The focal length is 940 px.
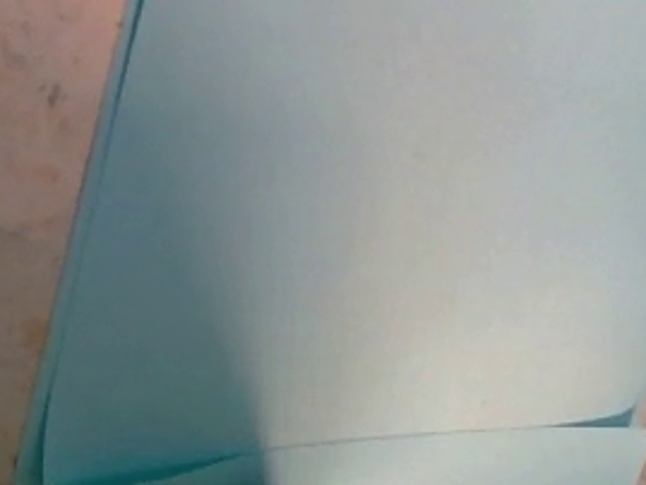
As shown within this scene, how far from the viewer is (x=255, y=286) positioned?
0.281 feet

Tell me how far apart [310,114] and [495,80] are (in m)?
0.025

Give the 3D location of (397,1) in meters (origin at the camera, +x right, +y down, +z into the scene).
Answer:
(0.007, -0.022, 0.087)

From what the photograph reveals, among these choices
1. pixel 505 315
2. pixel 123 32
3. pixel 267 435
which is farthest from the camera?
pixel 505 315

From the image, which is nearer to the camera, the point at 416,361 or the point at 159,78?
the point at 159,78

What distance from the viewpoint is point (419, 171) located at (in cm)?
9.6

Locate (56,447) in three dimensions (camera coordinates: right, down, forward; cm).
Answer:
(-2.2, 1.7, 7.7)

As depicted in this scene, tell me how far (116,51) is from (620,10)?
0.067m

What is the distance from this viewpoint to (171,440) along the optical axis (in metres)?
0.085

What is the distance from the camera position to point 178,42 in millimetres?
72

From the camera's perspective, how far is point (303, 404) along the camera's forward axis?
95mm

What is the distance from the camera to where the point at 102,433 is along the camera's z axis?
7.9 cm

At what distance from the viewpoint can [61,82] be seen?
67 mm

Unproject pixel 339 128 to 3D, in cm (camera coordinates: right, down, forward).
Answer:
(0.1, -1.1, 8.7)

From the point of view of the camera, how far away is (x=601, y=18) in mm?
109

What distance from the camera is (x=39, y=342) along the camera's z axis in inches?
2.85

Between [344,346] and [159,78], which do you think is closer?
[159,78]

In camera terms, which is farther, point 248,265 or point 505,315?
point 505,315

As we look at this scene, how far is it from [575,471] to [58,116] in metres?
0.098

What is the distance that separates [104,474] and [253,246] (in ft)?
0.077

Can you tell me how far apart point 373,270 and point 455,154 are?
0.015 metres

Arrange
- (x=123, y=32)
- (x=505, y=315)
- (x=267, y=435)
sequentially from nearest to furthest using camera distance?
(x=123, y=32) → (x=267, y=435) → (x=505, y=315)
